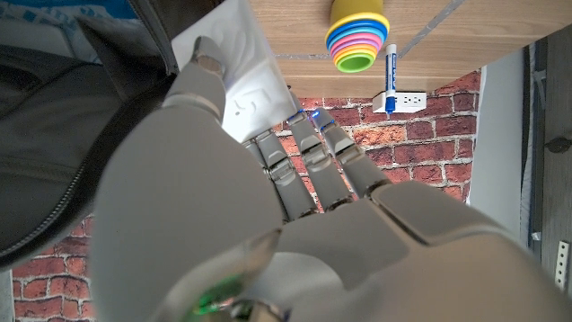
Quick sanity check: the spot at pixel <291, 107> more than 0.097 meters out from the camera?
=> yes
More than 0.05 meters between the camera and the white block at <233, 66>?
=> yes
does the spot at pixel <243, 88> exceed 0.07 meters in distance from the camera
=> yes
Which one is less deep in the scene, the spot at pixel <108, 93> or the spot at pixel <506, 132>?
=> spot at pixel <108, 93>
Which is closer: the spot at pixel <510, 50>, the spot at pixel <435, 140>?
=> spot at pixel <510, 50>
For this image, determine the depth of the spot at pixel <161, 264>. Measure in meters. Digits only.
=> 0.038
